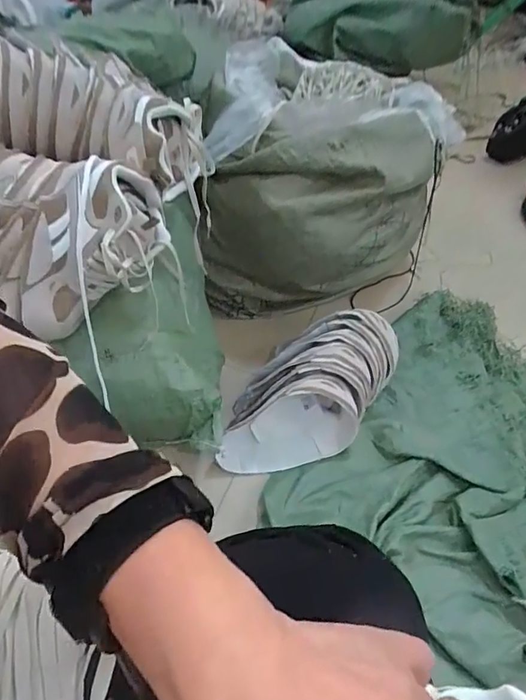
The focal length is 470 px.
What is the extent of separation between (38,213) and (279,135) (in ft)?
1.283

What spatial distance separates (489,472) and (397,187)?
479 mm

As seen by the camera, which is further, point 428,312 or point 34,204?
point 428,312

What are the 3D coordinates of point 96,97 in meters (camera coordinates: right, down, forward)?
(-0.206, -0.312, 0.581)

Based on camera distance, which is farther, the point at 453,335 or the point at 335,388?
the point at 453,335

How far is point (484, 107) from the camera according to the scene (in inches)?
55.27

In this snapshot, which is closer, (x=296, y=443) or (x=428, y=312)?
(x=296, y=443)

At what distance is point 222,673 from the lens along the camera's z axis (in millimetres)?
154

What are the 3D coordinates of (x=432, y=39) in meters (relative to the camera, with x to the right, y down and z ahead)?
(0.457, -0.837, 1.267)

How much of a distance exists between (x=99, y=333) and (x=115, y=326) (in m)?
0.025

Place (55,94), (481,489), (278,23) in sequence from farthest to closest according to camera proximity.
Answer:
(278,23) → (481,489) → (55,94)

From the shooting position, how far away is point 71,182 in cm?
52.7

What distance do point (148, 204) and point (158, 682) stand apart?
549 millimetres

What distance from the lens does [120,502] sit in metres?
0.175

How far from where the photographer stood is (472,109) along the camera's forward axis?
4.764ft

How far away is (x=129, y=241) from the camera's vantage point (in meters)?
0.560

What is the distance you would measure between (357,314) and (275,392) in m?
0.213

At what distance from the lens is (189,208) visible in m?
0.674

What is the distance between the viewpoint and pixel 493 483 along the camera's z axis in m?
0.751

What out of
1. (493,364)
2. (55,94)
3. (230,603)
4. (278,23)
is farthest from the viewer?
(278,23)

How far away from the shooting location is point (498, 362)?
0.910 meters

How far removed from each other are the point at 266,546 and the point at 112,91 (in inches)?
22.12

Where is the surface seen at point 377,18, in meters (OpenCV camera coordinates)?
(0.283, -0.818, 1.162)
